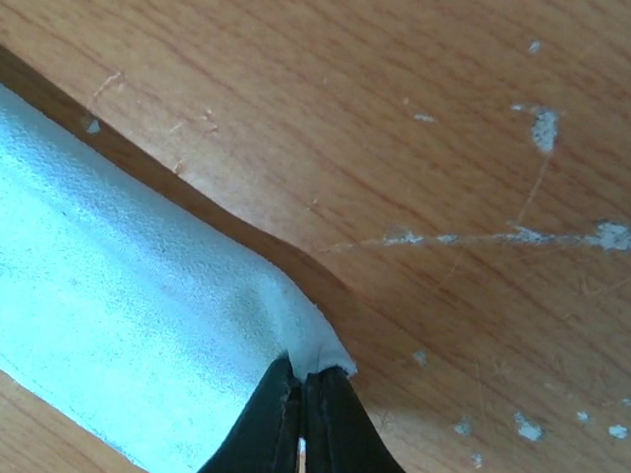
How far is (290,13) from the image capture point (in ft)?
0.249

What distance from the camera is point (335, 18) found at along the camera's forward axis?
7.5cm

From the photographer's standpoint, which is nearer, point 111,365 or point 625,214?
point 625,214

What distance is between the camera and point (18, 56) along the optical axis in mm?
86

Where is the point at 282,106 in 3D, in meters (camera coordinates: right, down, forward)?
(-0.006, -0.023, 0.081)

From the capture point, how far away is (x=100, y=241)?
0.092 metres

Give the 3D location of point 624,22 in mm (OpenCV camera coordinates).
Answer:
(45, -31, 69)

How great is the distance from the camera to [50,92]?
87mm

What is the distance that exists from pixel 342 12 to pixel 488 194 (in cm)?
3.8

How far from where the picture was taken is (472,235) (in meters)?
0.083

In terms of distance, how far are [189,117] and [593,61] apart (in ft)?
0.217

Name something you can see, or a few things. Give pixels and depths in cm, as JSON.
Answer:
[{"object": "cloth", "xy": [92, 290], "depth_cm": 9.9}]

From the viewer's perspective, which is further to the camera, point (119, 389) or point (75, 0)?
point (119, 389)

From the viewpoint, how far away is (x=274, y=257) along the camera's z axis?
91 mm

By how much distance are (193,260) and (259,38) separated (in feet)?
0.136

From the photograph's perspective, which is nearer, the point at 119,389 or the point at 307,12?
the point at 307,12

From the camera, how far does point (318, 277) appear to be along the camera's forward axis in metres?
0.090

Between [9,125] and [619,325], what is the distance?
11.4 cm
